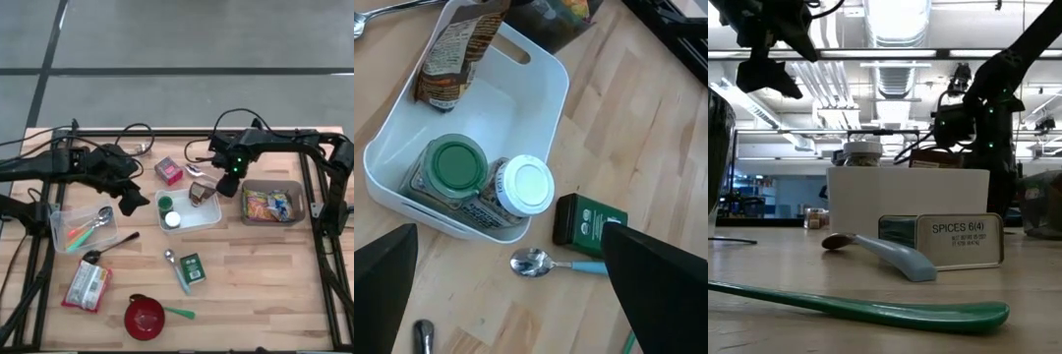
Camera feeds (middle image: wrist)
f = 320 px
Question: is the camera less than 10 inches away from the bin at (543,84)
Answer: no

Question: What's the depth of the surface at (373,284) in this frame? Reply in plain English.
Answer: The depth is 2.7 inches.

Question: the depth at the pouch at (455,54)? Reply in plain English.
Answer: Close to 11.0 inches.

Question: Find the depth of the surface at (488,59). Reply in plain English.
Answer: It's 14.1 inches away.

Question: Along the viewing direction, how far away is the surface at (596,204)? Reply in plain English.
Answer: Around 14.9 inches.

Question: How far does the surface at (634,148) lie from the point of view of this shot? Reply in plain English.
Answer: 19.1 inches, roughly.

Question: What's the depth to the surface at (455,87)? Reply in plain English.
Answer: I'd estimate 11.7 inches.

